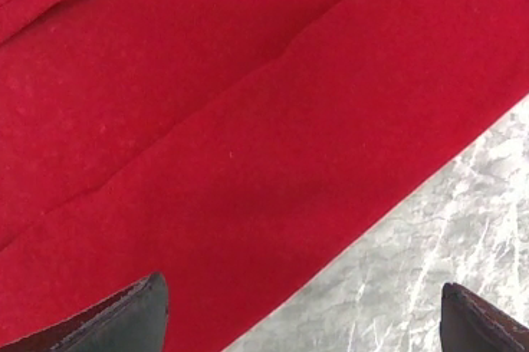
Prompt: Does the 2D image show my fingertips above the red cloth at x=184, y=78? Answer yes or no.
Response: No

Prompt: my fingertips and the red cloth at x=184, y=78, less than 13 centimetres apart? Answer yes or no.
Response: No

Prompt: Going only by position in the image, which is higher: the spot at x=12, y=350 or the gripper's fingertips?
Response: The gripper's fingertips

